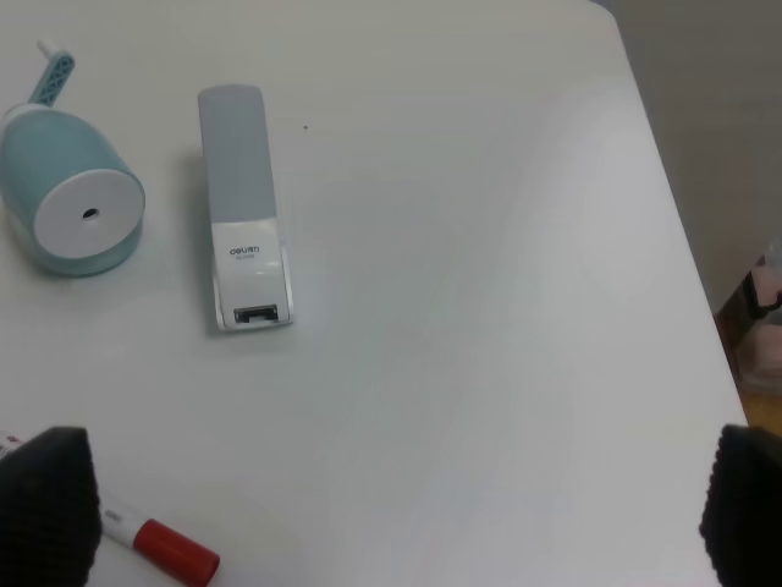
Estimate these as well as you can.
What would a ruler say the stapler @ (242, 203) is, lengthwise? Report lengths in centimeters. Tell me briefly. About 14.2 cm, I think.
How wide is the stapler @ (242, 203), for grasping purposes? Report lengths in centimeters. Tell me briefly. Around 3.5 cm, I'd say.
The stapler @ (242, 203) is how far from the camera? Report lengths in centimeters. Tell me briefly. 40.1 cm or so.
